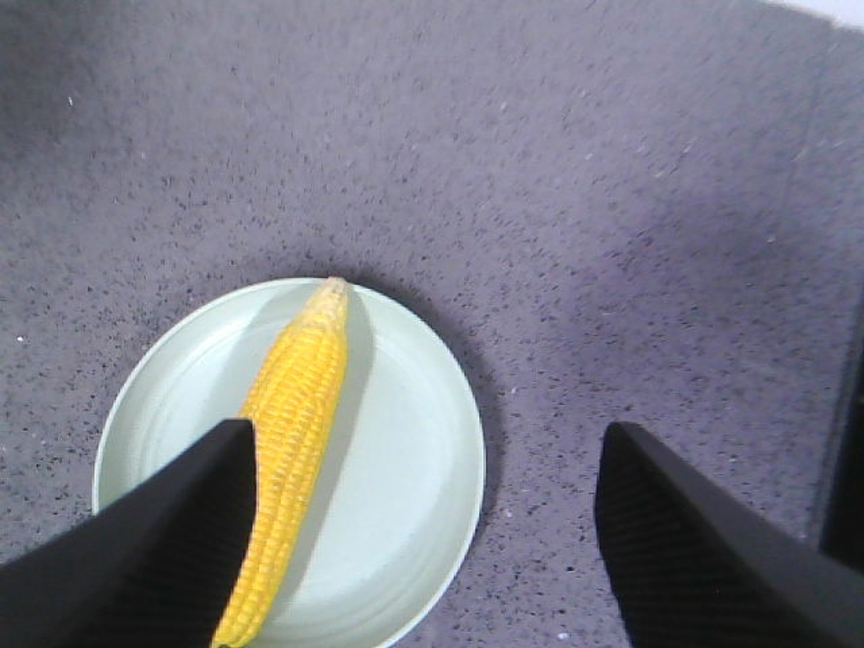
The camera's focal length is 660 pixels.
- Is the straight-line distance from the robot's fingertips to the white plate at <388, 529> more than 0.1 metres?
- yes
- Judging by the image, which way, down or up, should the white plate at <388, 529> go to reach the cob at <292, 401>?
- up
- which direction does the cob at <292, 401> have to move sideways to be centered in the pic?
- right
